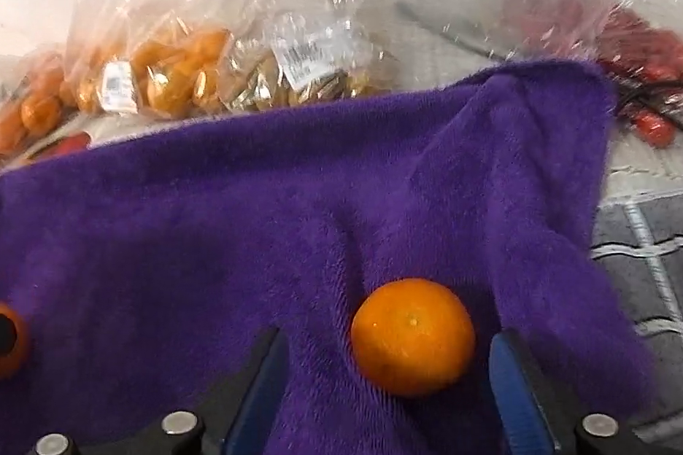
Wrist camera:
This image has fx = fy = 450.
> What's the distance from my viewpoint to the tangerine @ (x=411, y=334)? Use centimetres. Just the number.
13.6
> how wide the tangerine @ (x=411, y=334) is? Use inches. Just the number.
1.5
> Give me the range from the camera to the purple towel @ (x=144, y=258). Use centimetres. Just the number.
20.5
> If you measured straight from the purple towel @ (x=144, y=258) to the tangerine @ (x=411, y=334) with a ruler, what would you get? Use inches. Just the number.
5.9
